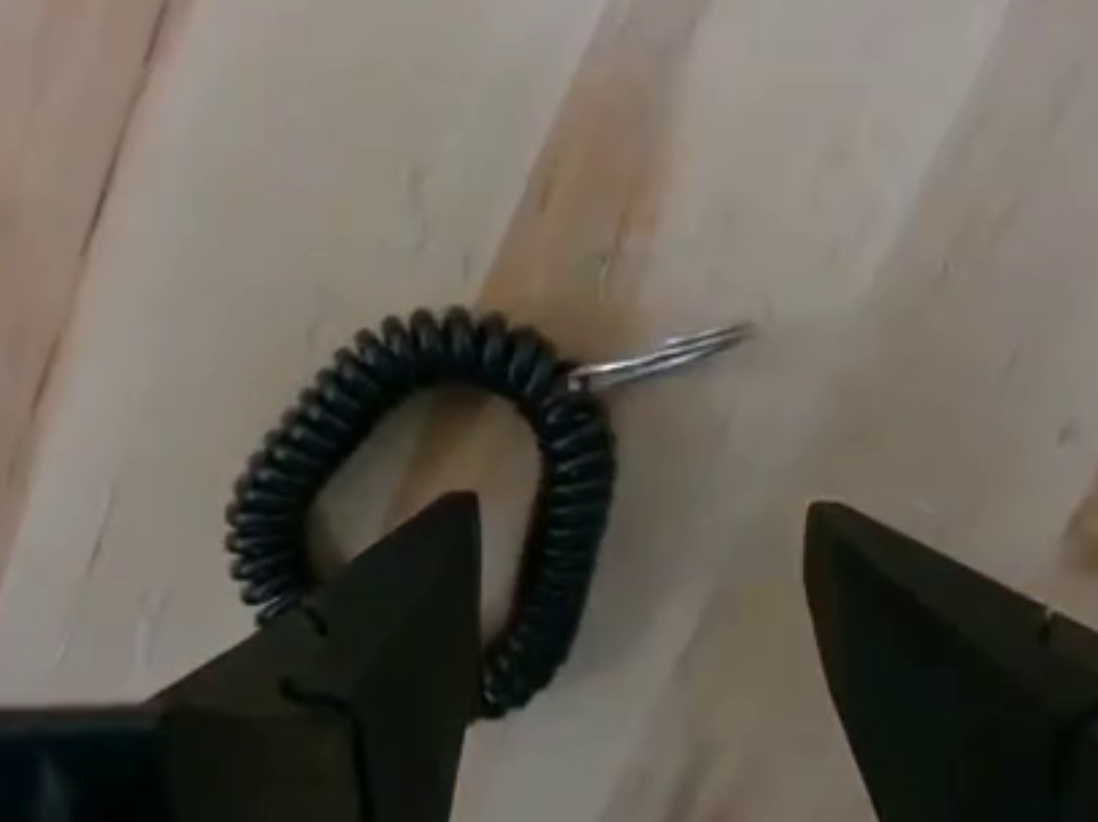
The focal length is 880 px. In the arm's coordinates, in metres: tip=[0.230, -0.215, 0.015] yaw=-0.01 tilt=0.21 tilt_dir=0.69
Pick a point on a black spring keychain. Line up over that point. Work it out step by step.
Black spring keychain: pixel (455, 347)
Where the gripper would land: (637, 506)
Error right in the picture: about -0.024 m
Error up in the picture: about 0.024 m
Picture right, in the arm's axes = (cos(yaw), sin(yaw)) = (cos(-0.01), sin(-0.01)) = (1.000, -0.010)
Picture up, in the arm's axes = (-sin(yaw), cos(yaw)) = (0.010, 1.000)
Move = error right * picture right + error up * picture up = -0.024 * (1.000, -0.010) + 0.024 * (0.010, 1.000) = (-0.024, 0.024) m
Goal = tip + move = (0.230, -0.215) + (-0.024, 0.024) = (0.206, -0.191) m
Length of the move = sqrt((-0.024)^2 + 0.024^2) = 0.034 m
Lined up before the move (within 0.02 m)? 0.034 >= 0.02, so no
